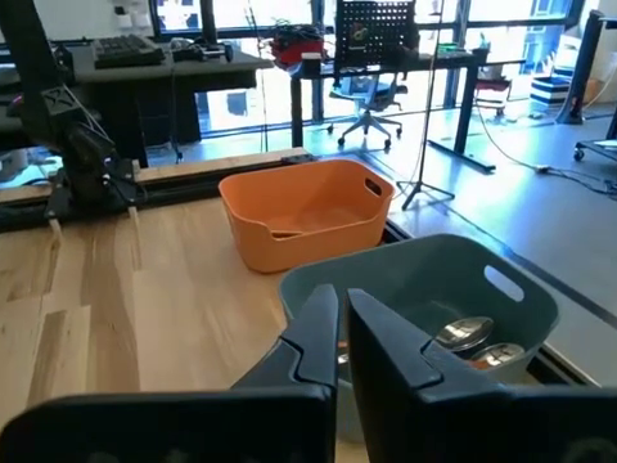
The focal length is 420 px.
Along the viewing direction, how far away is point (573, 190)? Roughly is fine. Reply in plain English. Depth: 9 ft.
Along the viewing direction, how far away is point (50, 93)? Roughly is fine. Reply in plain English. Depth: 2 ft.
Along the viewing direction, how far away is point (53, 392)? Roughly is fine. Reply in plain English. Depth: 1 ft.
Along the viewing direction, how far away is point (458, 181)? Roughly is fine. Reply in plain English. Depth: 9 ft.
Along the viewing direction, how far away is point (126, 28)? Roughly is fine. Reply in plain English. Depth: 9 ft.
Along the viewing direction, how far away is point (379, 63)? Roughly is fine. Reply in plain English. Depth: 8 ft.
